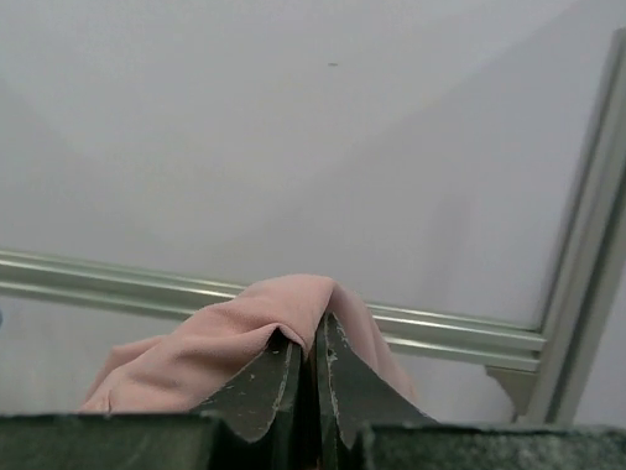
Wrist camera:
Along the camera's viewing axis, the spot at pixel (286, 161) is 0.441 m out.
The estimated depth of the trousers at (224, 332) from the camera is 0.129 m.
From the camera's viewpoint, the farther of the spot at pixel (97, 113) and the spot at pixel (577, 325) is the spot at pixel (97, 113).
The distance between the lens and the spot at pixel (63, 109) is 0.447 m.
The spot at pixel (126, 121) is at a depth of 0.445 m.
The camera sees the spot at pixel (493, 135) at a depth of 0.414 m.
